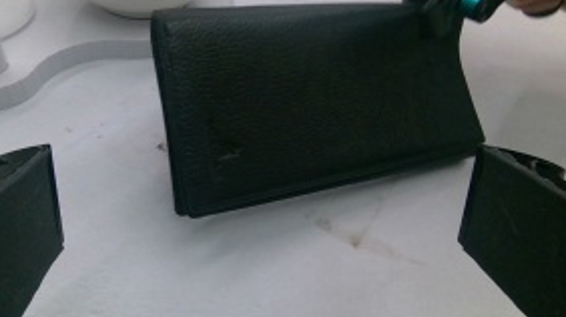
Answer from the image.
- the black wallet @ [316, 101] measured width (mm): 93
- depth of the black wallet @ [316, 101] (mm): 223
